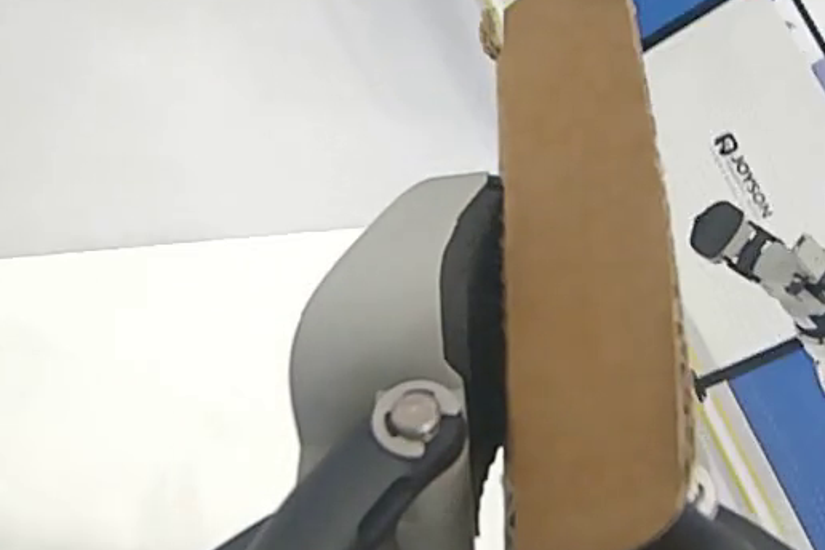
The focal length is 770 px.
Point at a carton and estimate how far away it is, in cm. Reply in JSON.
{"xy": [577, 184], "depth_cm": 10.7}
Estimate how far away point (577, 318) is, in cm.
9.7
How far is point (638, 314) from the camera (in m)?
0.095
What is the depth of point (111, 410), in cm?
31.5
